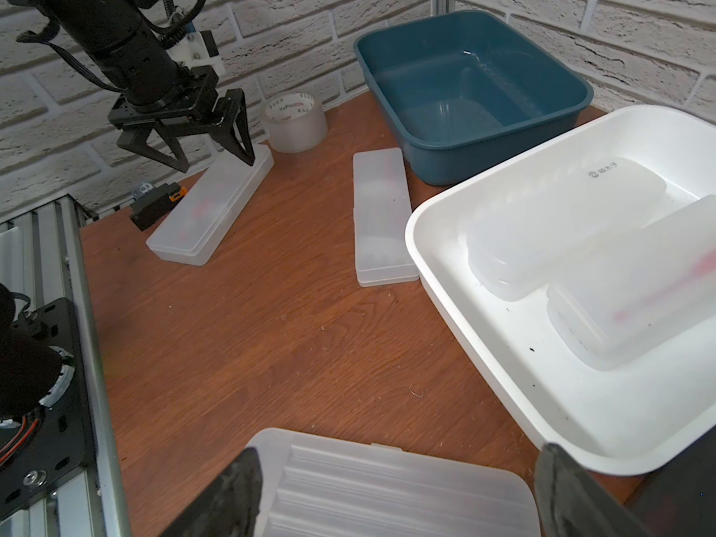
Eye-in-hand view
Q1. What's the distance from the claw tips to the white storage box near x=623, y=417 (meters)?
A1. Approx. 0.251 m

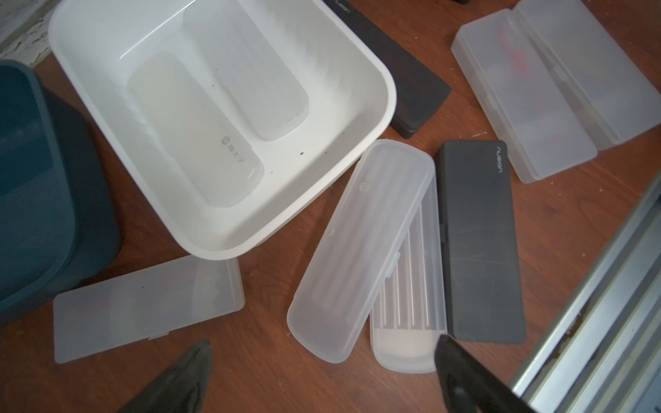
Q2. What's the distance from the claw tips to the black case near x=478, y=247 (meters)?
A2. Approx. 0.213 m

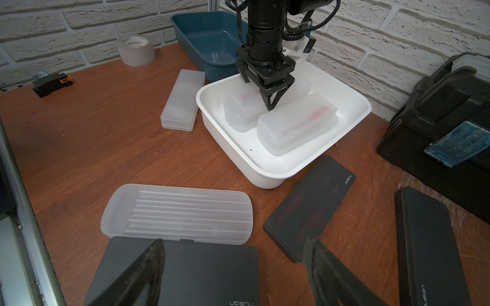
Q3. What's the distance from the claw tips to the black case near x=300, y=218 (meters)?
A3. Approx. 0.205 m

